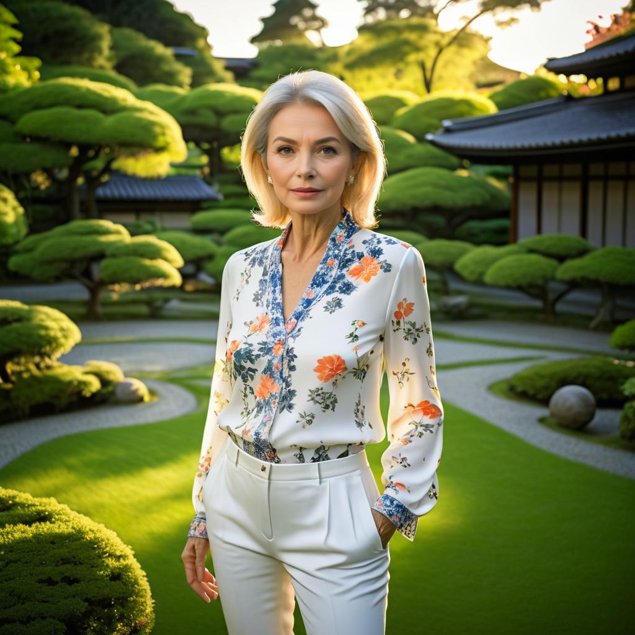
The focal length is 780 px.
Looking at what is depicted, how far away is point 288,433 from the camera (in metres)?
1.54

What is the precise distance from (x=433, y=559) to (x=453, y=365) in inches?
187

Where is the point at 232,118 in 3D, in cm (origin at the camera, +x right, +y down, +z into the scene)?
(-186, -433, 1691)

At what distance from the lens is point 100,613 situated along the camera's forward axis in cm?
226

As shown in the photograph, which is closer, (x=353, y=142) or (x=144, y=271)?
(x=353, y=142)

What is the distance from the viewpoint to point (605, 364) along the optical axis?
6691 millimetres

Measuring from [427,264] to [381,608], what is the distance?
11.3m

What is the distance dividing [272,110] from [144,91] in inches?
670

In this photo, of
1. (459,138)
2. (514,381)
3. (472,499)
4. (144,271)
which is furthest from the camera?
(459,138)

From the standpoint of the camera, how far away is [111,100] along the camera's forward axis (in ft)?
40.0

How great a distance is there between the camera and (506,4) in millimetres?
23891

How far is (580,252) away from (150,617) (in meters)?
10.1

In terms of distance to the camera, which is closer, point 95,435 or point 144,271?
point 95,435

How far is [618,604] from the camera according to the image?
3.23 meters

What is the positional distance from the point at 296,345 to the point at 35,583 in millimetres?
1267

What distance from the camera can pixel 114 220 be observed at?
17.0 m

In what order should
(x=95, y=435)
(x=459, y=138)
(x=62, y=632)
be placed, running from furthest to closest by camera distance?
(x=459, y=138) → (x=95, y=435) → (x=62, y=632)

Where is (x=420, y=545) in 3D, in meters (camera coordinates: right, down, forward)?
(0.50, 1.11, 3.79)

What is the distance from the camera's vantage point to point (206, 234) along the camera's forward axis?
1630 cm

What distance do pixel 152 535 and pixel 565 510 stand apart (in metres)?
2.23

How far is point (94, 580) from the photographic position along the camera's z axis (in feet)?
7.60

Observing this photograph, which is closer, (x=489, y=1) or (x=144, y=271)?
(x=144, y=271)

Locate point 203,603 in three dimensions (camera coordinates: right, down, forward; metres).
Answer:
(-0.47, 1.19, 3.22)
